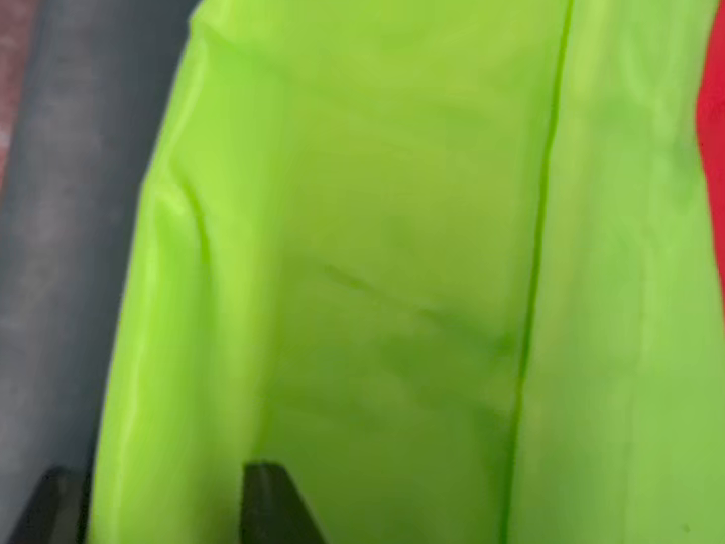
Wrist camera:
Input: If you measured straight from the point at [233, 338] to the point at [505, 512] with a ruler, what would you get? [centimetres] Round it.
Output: 5 centimetres
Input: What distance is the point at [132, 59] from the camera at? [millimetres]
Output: 114 millimetres
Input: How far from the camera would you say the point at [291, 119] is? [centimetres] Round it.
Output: 11 centimetres
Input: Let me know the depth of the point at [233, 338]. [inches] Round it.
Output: 4 inches
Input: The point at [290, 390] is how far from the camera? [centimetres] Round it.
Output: 11 centimetres
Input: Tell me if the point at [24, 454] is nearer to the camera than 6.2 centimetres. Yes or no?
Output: no
